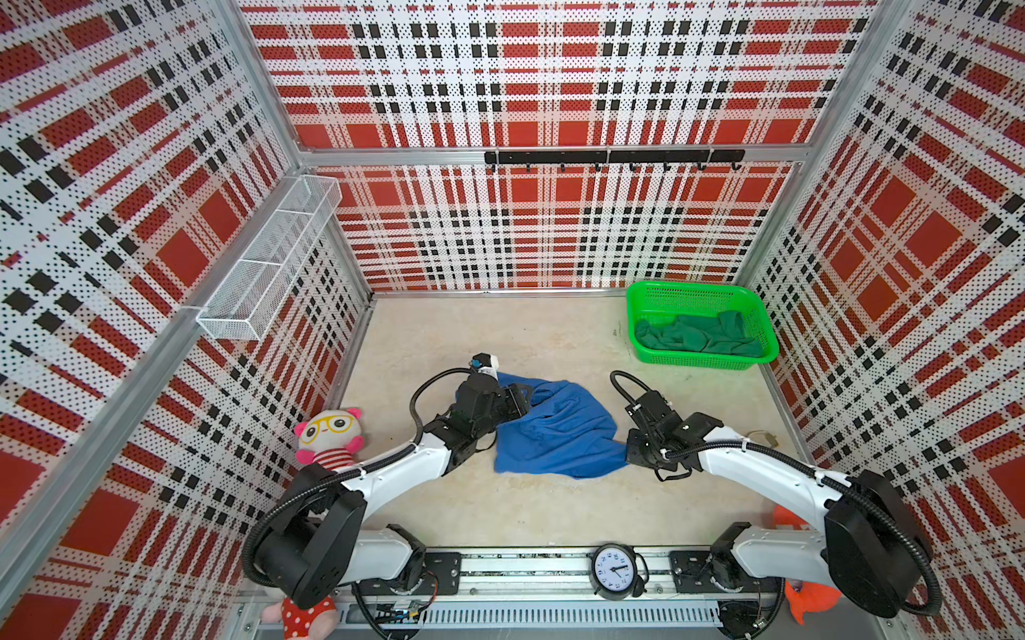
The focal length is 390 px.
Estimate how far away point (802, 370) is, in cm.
98.8
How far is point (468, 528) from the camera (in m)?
0.81
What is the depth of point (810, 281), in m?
0.95
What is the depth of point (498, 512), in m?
0.82
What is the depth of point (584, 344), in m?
1.12
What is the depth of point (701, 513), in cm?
82.5
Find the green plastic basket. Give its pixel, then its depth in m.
(647, 301), 1.145 m
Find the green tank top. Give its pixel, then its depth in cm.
(723, 334), 110.9 cm
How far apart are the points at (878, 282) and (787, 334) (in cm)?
29.8
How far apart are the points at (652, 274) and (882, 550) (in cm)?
93.5
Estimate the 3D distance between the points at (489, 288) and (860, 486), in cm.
103.6
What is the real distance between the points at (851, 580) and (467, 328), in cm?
95.7
